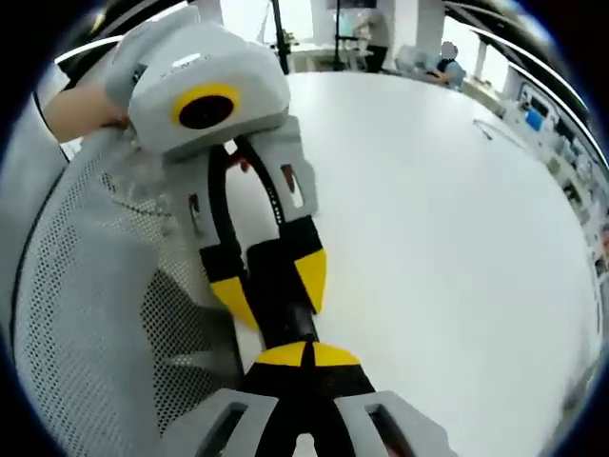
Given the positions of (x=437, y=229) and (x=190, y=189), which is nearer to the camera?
(x=190, y=189)

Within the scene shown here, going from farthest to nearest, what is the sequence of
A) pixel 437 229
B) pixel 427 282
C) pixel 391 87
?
pixel 391 87, pixel 437 229, pixel 427 282

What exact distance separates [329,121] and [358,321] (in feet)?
0.99

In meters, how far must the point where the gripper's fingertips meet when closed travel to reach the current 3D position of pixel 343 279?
0.04

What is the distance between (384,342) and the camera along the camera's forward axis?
0.13 metres

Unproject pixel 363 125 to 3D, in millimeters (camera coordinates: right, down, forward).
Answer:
(96, -197, 283)

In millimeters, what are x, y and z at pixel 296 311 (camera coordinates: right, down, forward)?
(-6, 45, 128)

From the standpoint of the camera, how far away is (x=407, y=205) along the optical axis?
193 mm

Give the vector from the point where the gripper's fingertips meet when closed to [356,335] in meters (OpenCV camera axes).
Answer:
(0.027, 0.012, 0.008)

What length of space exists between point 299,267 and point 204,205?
0.221 feet

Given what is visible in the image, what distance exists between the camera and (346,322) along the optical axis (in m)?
0.14

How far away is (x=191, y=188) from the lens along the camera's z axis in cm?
10.0

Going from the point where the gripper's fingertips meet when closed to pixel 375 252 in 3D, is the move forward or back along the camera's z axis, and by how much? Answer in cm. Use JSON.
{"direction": "forward", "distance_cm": 4.1}

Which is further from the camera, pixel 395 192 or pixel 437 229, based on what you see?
pixel 395 192

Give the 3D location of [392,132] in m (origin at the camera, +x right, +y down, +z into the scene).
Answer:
(0.142, -0.182, 0.271)

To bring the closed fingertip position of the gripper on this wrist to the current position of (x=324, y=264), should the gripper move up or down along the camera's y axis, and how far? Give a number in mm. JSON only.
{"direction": "up", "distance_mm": 43}

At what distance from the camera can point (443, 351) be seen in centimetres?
11.9

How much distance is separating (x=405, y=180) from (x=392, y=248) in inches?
3.94

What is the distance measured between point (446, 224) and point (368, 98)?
35.8 centimetres

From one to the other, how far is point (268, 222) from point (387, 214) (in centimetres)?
11.7

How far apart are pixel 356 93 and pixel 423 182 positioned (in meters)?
0.33

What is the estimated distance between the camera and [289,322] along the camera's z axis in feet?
0.41

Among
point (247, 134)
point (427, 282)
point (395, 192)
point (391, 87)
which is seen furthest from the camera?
point (391, 87)

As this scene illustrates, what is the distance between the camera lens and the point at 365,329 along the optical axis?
13.7 cm

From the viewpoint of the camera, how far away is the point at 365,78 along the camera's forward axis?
473mm

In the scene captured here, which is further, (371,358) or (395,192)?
(395,192)

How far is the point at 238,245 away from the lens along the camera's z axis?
121mm
